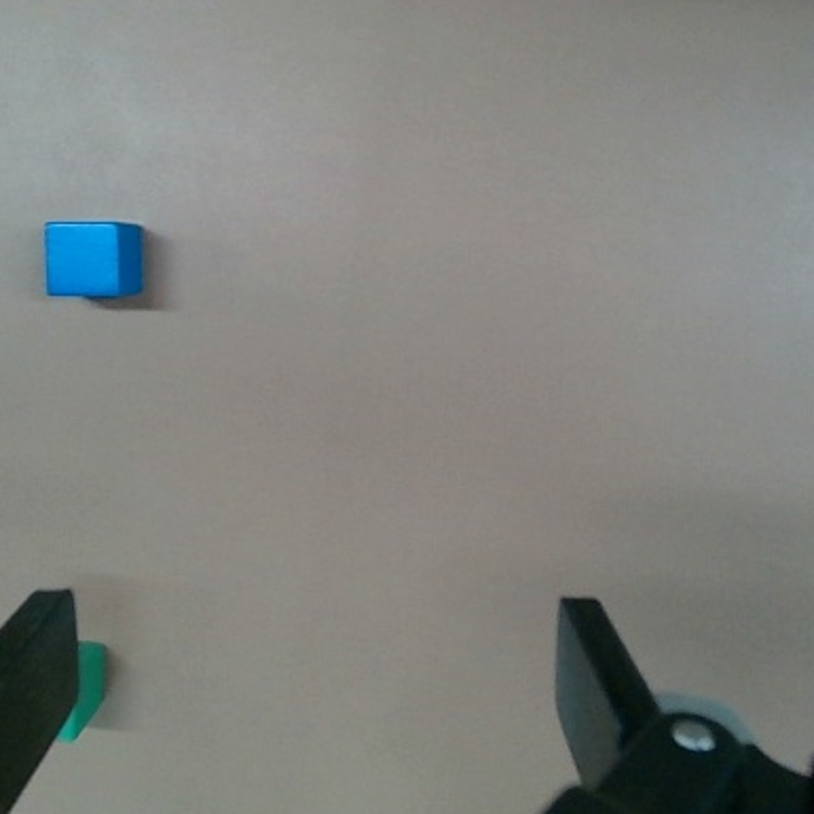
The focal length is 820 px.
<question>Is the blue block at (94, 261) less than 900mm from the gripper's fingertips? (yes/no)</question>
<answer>Yes.</answer>
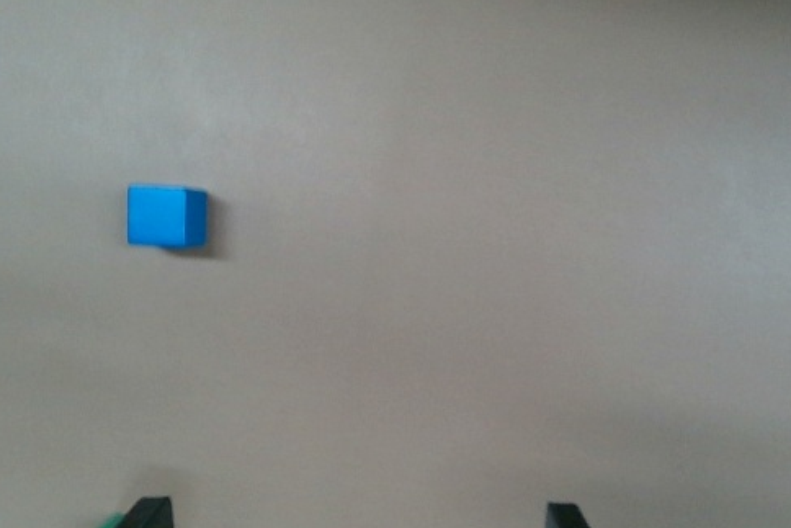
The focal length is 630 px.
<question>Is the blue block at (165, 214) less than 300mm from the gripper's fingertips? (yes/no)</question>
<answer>No.</answer>
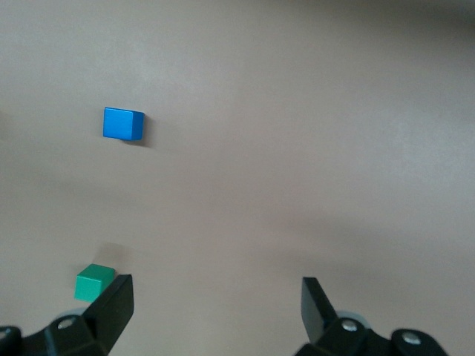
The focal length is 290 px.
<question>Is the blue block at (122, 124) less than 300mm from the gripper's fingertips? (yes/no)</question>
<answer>No.</answer>
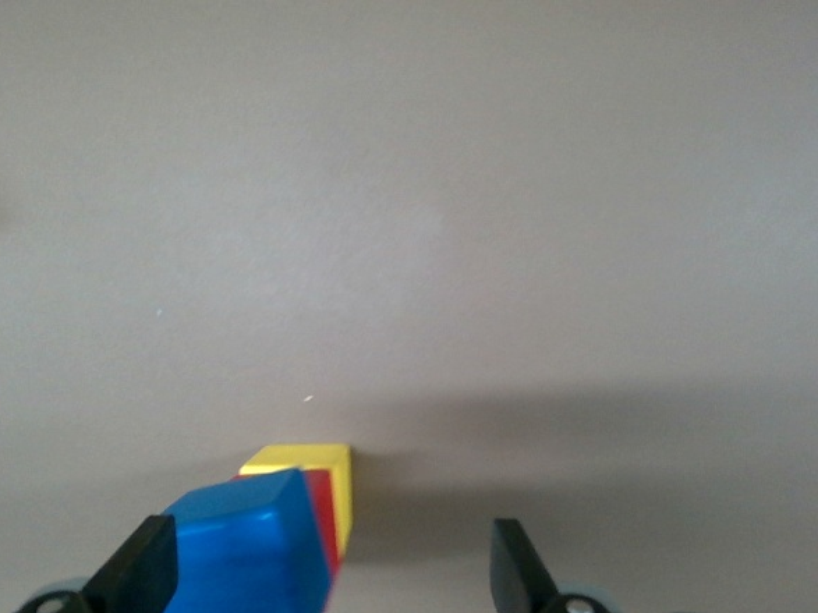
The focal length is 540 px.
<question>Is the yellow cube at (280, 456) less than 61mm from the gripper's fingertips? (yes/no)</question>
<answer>No.</answer>
